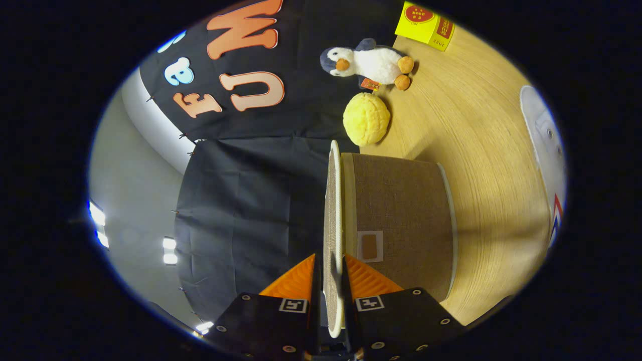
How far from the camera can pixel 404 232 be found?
0.516 feet

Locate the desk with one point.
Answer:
(482, 165)

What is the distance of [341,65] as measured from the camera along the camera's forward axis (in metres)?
0.265

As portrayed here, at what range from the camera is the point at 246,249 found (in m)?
0.868

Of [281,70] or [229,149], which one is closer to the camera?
[281,70]

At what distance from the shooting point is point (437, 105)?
203mm

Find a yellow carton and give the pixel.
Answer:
[425,24]

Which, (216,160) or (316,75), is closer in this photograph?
(316,75)

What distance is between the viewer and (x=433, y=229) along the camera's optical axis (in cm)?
16.3

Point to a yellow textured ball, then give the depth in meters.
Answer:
[366, 119], 0.363 meters

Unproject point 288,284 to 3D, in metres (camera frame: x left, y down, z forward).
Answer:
(0.024, 0.072, 0.086)

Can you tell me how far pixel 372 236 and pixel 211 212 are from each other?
115.2 centimetres

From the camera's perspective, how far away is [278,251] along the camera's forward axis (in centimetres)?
86.6

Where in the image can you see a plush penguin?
(368, 62)

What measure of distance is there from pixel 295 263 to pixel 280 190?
0.505 meters

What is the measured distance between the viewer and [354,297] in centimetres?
7.3

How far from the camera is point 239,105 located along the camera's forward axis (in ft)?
2.301

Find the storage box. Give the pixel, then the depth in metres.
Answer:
(400,225), 0.160 metres

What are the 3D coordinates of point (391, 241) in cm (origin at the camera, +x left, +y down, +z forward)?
(-6.7, 6.4, 15.2)

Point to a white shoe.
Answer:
[547, 150]

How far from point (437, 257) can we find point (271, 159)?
1025 millimetres

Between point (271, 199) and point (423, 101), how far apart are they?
92.6 centimetres

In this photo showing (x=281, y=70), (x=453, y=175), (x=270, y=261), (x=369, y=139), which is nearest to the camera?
(x=453, y=175)
